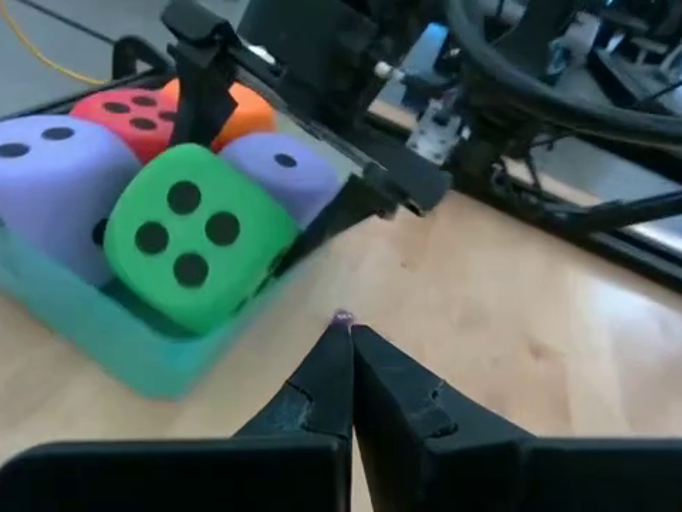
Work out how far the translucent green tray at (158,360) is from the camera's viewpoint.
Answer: roughly 22.7 centimeters
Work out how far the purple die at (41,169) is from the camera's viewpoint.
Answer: roughly 23.2 centimeters
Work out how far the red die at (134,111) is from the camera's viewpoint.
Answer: roughly 30.9 centimeters
